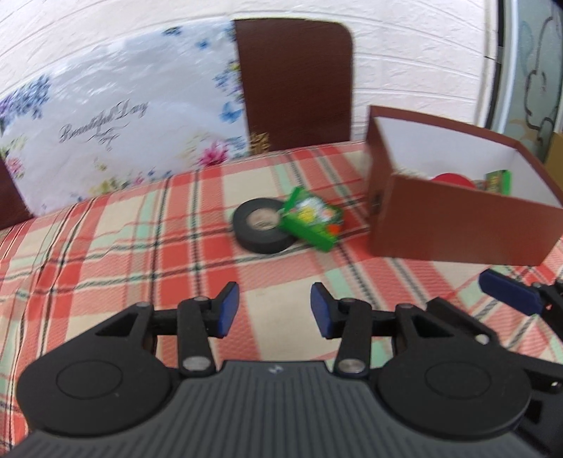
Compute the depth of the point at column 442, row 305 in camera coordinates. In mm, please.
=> Approximately 120 mm
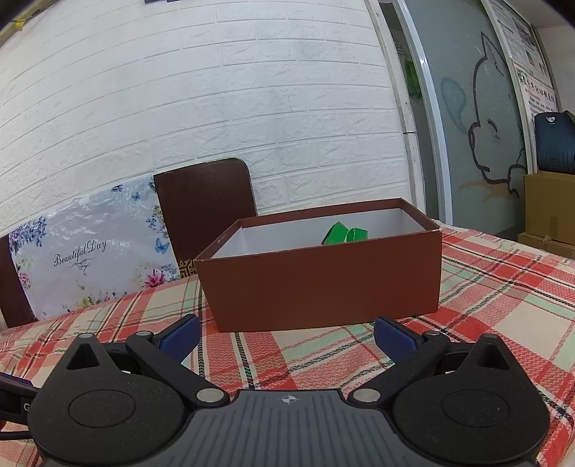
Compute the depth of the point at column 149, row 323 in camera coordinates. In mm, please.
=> Approximately 379 mm
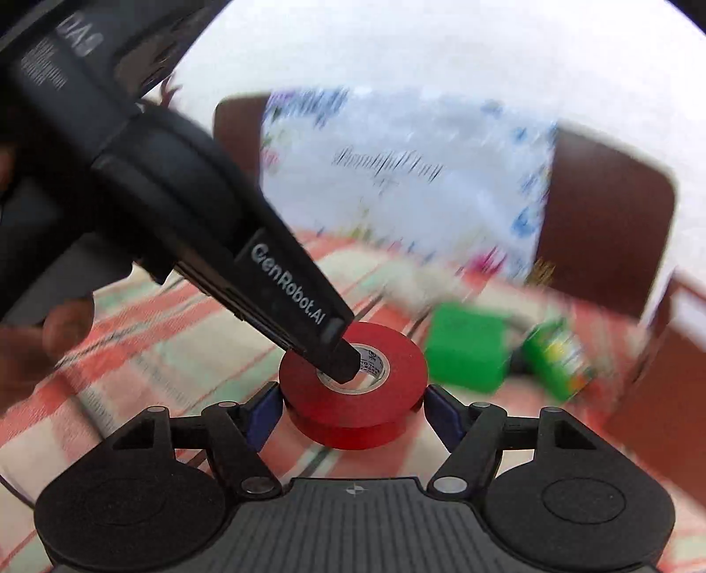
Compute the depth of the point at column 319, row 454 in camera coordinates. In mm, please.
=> Approximately 167 mm
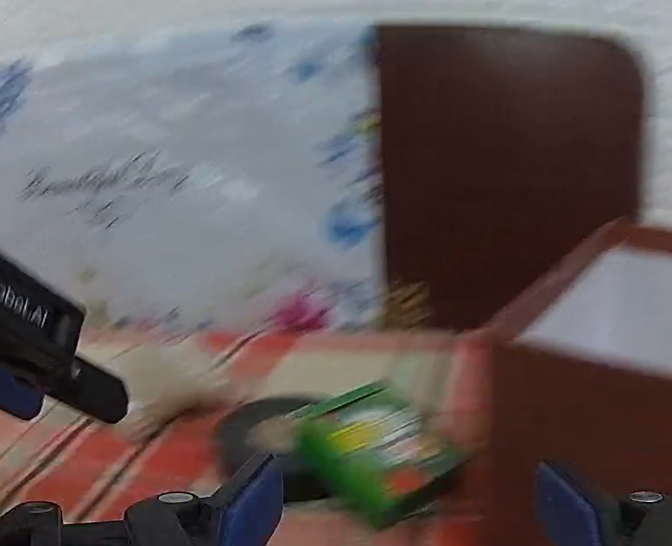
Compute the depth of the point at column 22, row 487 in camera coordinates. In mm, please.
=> Approximately 289 mm
